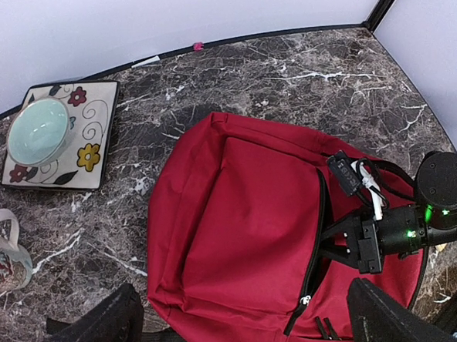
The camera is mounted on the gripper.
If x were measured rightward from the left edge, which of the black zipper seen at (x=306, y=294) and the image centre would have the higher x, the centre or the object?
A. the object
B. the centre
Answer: A
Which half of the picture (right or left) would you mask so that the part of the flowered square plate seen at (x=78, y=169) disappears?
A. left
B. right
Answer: A
